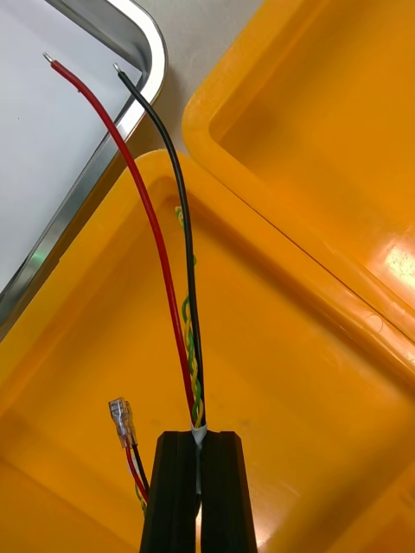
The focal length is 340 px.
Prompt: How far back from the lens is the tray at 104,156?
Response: Estimated at 9.4 inches.

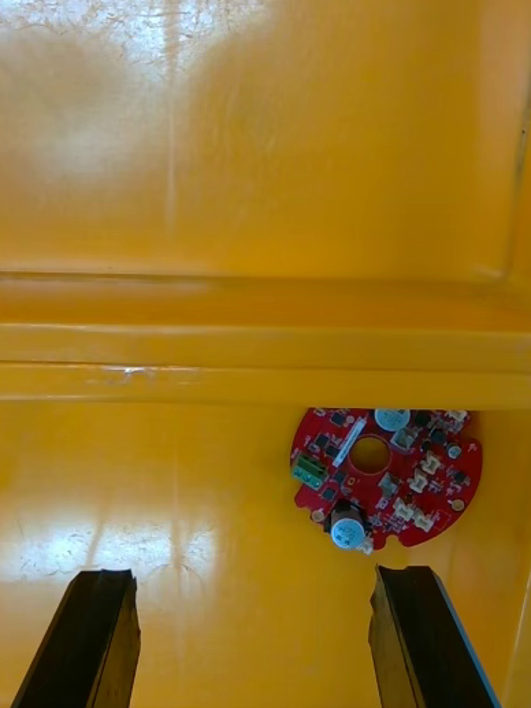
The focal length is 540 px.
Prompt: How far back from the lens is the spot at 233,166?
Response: Estimated at 9.0 inches.

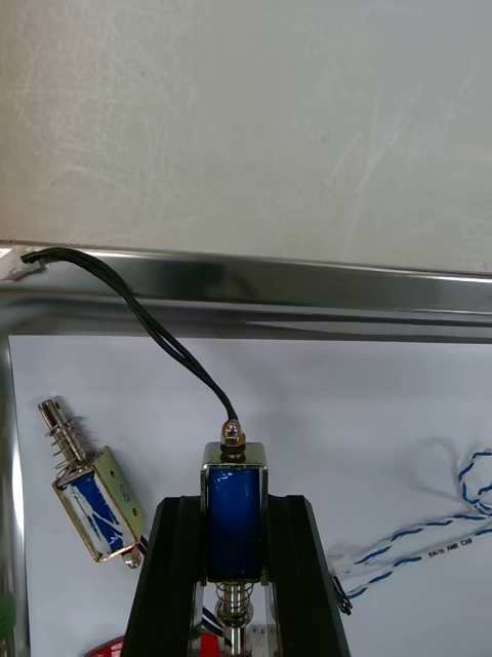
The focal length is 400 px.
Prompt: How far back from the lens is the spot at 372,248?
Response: Estimated at 5.4 inches.

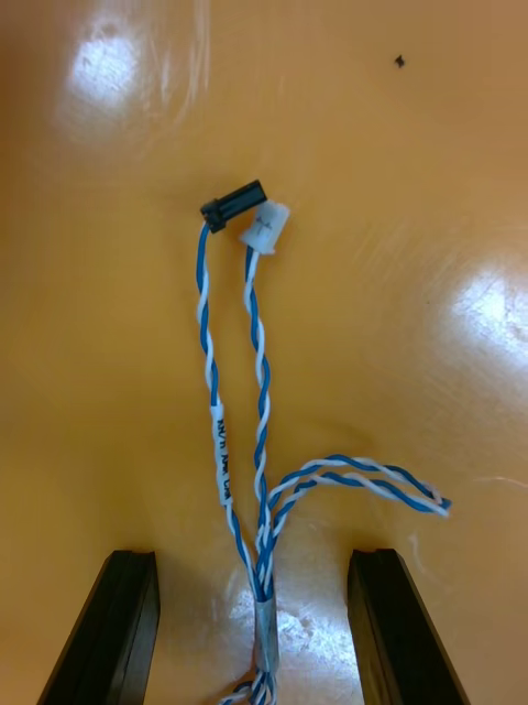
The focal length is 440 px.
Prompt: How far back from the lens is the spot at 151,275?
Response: Estimated at 3.4 inches.

